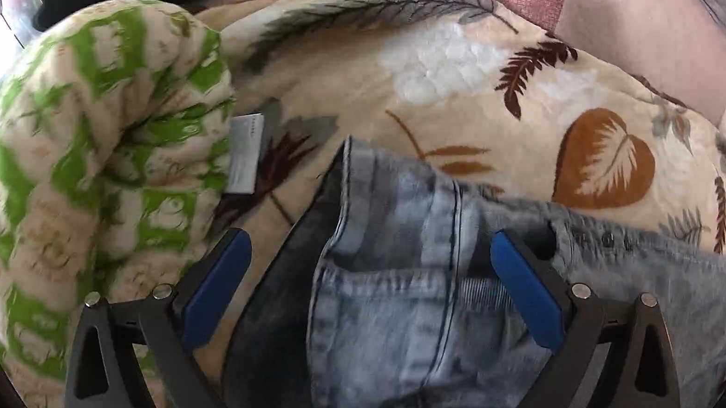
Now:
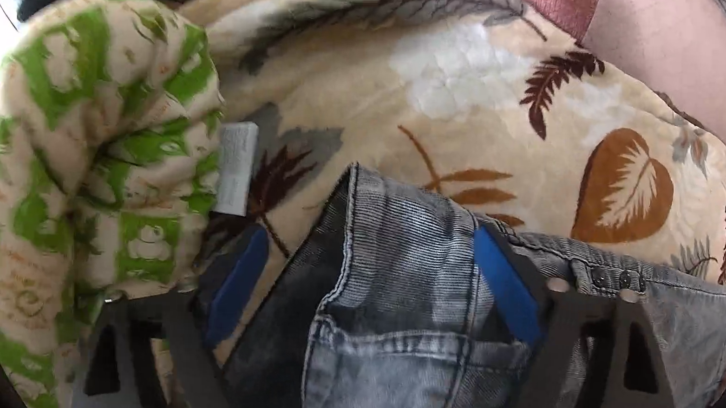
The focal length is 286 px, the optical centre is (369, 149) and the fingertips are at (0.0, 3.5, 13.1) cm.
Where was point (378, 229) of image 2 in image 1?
[370, 185]
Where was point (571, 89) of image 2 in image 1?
[544, 75]
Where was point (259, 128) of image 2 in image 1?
[265, 117]
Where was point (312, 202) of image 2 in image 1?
[313, 175]
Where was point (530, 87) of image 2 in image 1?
[505, 75]
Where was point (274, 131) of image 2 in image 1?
[278, 121]
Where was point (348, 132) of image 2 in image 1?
[342, 118]
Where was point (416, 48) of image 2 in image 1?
[399, 45]
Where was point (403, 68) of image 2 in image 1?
[388, 63]
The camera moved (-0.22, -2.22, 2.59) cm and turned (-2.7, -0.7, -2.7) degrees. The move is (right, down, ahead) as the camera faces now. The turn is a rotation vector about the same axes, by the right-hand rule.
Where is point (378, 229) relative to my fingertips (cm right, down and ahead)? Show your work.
In image 1: (370, 185)
Lens distortion: small
Without the rotation = (370, 185) rotated by (2.7, 0.7, 2.7) degrees = (372, 171)
Disparity in y = 171 − 229 = -58 px
Pixels from centre = 171 − 149 = 22 px
Depth = (focal length × move down − pixels from centre × move ahead) ÷ disparity = (286 × (-2.22) − 22 × 2.59) ÷ (-58) = (-634.92 − 56.98) ÷ (-58) = -691.9 ÷ (-58) = 11.9 cm
Right of the camera = (x − centre x) × depth ÷ focal length = (378 − 369) × 11.9 ÷ 286 = 0.4 cm
Down from the camera = (y − centre y) × depth ÷ focal length = (229 − 149) × 11.9 ÷ 286 = 3.3 cm
Offset = (right, down, depth) − fingertips = (0.4, 3.3, 11.9) − (0.0, 3.5, 13.1) = (0.4, -0.2, -1.2) cm
Is that point where the fingertips would close? yes
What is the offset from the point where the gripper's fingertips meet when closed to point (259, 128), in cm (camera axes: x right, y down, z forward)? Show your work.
In image 1: (265, 117)
Lens distortion: small
Without the rotation = (265, 117) rotated by (2.7, 0.7, 2.7) degrees = (270, 99)
Disparity in y = 99 − 128 = -29 px
Pixels from centre = 99 − 149 = -50 px
Depth = (focal length × move down − pixels from centre × move ahead) ÷ disparity = (286 × (-2.22) − (-50) × 2.59) ÷ (-29) = (-634.92 − (-129.5)) ÷ (-29) = -505.42 ÷ (-29) = 17.4 cm
Right of the camera ≈ -7.1 cm
Down from the camera ≈ -1.4 cm
Offset = (right, down, depth) − fingertips = (-7.1, -1.4, 17.4) − (0.0, 3.5, 13.1) = (-7.1, -4.9, 4.3) cm
Is that point where the fingertips would close? no
